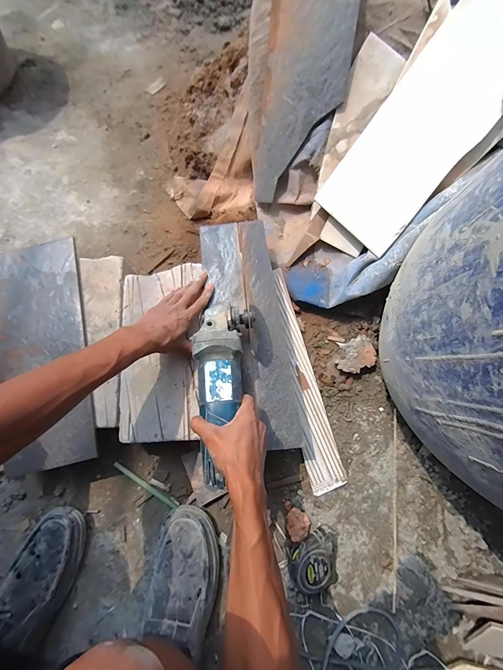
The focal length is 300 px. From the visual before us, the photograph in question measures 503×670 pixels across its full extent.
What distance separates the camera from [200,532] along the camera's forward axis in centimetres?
47.2

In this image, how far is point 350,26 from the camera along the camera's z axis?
48.3cm

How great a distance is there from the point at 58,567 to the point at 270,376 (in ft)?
1.399

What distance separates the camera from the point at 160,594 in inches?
16.75

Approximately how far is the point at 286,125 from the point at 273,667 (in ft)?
2.415

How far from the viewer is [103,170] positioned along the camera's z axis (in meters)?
0.747

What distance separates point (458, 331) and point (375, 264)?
275mm

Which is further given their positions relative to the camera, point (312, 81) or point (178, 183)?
point (178, 183)

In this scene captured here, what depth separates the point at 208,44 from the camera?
0.942m

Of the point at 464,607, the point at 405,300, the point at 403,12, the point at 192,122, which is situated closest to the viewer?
the point at 405,300

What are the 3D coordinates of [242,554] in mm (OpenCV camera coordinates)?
(-10, 227, 311)

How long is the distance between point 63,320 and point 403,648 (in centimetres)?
73.5

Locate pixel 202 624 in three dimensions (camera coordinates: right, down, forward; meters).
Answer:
(-0.070, 0.416, 0.433)

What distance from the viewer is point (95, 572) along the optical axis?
19.08 inches

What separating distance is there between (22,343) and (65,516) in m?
0.294

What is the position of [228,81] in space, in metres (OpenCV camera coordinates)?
(-0.045, -0.503, 0.599)

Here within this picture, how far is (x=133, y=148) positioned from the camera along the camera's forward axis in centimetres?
78.3

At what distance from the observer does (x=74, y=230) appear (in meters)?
0.673

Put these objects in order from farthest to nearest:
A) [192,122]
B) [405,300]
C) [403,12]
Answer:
[192,122] > [403,12] > [405,300]

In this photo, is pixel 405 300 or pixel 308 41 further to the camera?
pixel 308 41

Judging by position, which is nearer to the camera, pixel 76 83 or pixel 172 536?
pixel 172 536

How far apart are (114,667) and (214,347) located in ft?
1.014

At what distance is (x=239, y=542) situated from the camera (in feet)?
1.039
